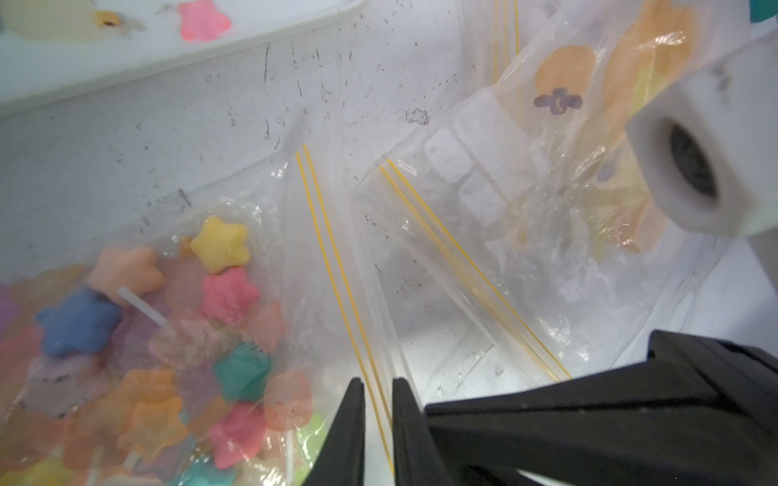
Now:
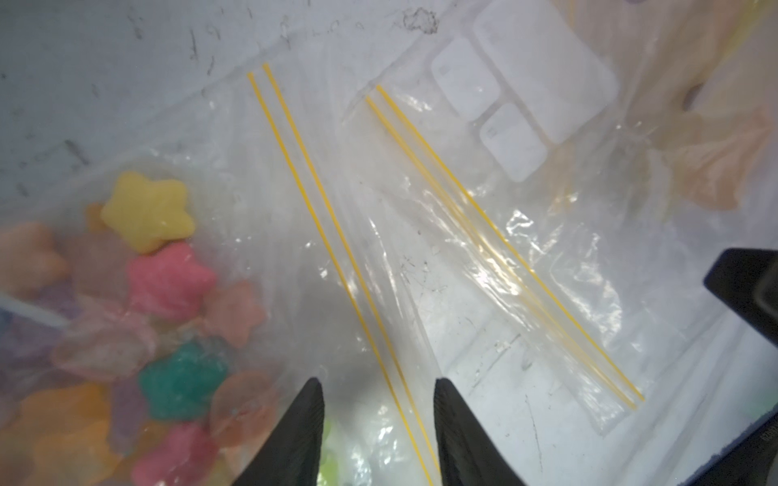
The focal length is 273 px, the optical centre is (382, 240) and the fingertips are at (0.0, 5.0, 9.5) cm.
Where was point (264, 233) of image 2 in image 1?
[293, 264]
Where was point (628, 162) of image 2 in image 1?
[558, 216]
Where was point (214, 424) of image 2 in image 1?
[265, 409]
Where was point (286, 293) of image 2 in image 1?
[305, 310]
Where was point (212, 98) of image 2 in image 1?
[274, 164]
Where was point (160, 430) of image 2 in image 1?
[225, 408]
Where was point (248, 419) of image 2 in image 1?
[282, 408]
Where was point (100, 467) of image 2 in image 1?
[174, 432]
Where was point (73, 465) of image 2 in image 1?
[157, 429]
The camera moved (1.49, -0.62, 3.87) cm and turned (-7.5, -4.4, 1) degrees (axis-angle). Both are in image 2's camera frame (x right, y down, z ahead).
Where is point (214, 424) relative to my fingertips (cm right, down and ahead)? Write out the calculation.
Same point in image 1: (265, 409)
Lens distortion: small
Corrected for the turn = (265, 409) rotated by (7.5, 4.4, -1) degrees = (298, 361)
Shift in x = 298 - 214 = 84 px
Pixels from centre = 298 - 382 = -84 px
Depth = (focal length * move right - pixels from centre * move ahead) / shift = (273 * 1.49 - (-84) * 3.87) / 84 = (406.77 - (-325.08)) / 84 = 731.85 / 84 = 8.7 cm
Right of the camera ~ -5.4 cm
Down from the camera ~ 5.5 cm
Offset = (right, down, depth) - fingertips = (-5.4, 5.5, 8.7) - (0.0, 5.0, 9.5) = (-5.4, 0.5, -0.8) cm
Would closing now pinch that exact spot? no
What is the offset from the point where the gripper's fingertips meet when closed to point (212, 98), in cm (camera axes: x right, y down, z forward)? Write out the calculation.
Same point in image 1: (274, 164)
Lens distortion: small
Corrected for the turn = (274, 164) rotated by (7.5, 4.4, -1) degrees = (292, 128)
Shift in x = 292 - 212 = 80 px
Pixels from centre = 292 - 382 = -90 px
Depth = (focal length * move right - pixels from centre * move ahead) / shift = (273 * 1.49 - (-90) * 3.87) / 80 = (406.77 - (-348.3)) / 80 = 755.07 / 80 = 9.4 cm
Right of the camera ~ -5.9 cm
Down from the camera ~ -4.6 cm
Offset = (right, down, depth) - fingertips = (-5.9, -4.6, 9.4) - (0.0, 5.0, 9.5) = (-5.9, -9.6, -0.1) cm
Would closing now pinch that exact spot? no
